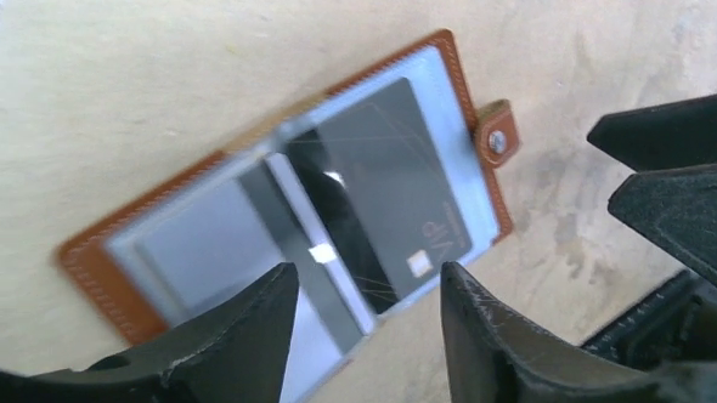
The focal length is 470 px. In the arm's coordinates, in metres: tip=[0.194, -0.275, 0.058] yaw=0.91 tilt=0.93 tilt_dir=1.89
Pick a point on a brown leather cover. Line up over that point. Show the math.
Brown leather cover: pixel (84, 256)
Where the gripper would land: (314, 252)
Gap right in the image ≈ -0.072 m
Gap up in the image ≈ 0.008 m
Image right, in the arm's axes = (cos(yaw), sin(yaw)) = (cos(0.91), sin(0.91)) = (0.614, 0.790)
Image up, in the arm's axes = (-sin(yaw), cos(yaw)) = (-0.790, 0.614)
Move = gap right × image right + gap up × image up = -0.072 × (0.614, 0.790) + 0.008 × (-0.790, 0.614) = (-0.051, -0.052) m
New position = tip + move = (0.194, -0.275) + (-0.051, -0.052) = (0.143, -0.327) m
Length of the move = √((-0.051)² + (-0.052)²) = 0.073 m
Already lined up (within 0.02 m)? 0.073 ≥ 0.02, so no
